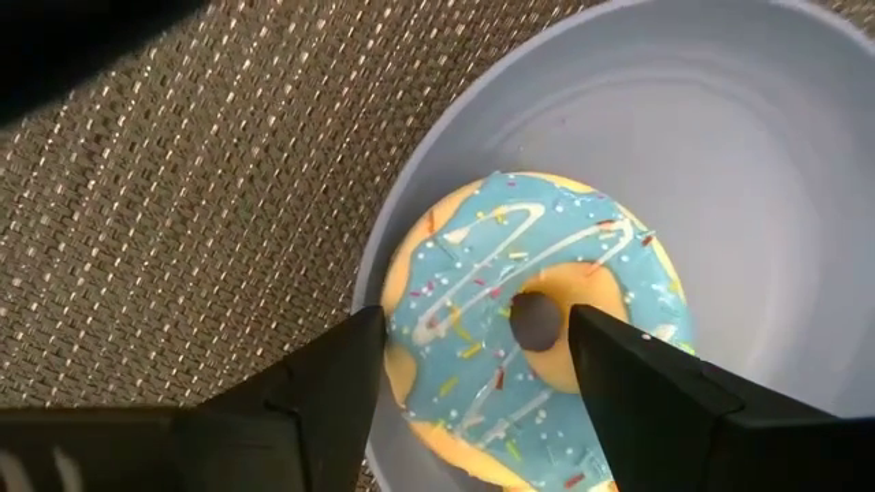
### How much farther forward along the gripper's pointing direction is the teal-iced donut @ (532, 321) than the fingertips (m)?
0.010 meters

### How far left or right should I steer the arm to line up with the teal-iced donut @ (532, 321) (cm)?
right: 1.5 centimeters

